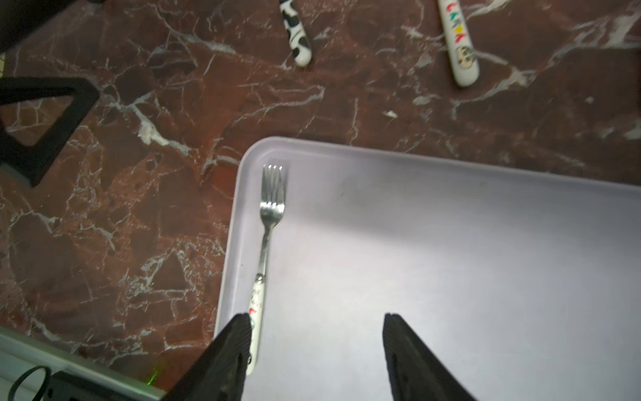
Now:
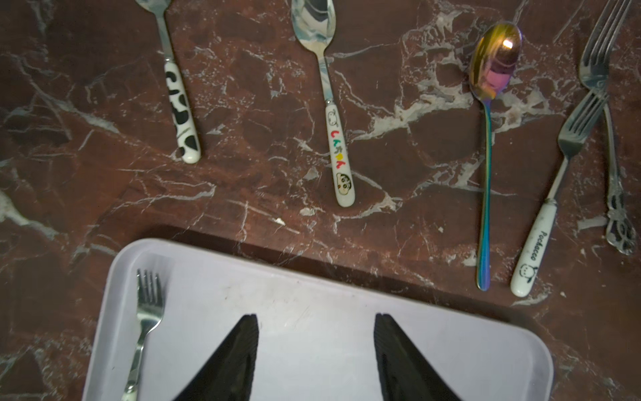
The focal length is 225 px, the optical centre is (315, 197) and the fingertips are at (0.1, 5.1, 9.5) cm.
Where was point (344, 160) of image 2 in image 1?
[464, 33]
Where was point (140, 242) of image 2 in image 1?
[264, 141]
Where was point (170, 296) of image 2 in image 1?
[289, 196]
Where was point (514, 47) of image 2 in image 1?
out of view
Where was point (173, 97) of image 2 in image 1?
[284, 5]
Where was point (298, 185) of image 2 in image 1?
[409, 74]
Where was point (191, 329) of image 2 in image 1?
[310, 225]
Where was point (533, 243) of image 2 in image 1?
out of view
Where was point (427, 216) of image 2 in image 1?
[569, 86]
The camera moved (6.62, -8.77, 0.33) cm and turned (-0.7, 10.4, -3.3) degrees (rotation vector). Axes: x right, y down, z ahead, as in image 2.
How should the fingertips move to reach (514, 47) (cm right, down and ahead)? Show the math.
Same point in image 1: out of view, so can't triangulate
Estimated depth ≈ 18.2 cm
Right of the camera ≈ 16.2 cm
Down from the camera ≈ -11.3 cm
Offset = (right, down, depth) - fingertips = (16.2, -11.3, 18.2) - (0.1, 5.1, 9.5) = (16.1, -16.4, 8.7) cm
Between the fingers? no
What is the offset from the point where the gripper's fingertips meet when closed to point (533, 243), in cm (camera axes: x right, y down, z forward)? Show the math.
Same point in image 1: out of view, so can't triangulate
Estimated depth ≈ 19.5 cm
Right of the camera ≈ 19.0 cm
Down from the camera ≈ 3.8 cm
Offset = (right, down, depth) - fingertips = (19.0, 3.8, 19.5) - (0.1, 5.1, 9.5) = (18.9, -1.3, 10.0) cm
Between the fingers? no
